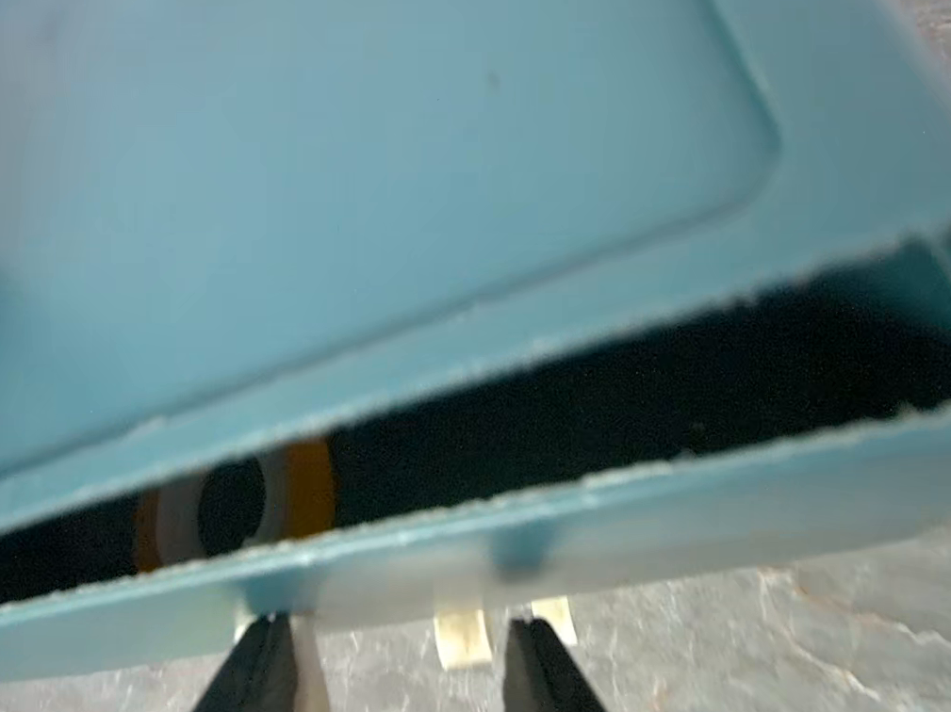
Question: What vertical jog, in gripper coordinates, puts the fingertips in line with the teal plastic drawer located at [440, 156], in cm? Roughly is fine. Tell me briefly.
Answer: Move 7 centimetres up.

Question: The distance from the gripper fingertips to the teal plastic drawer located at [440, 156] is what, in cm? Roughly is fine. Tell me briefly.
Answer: Looks like 7 centimetres.

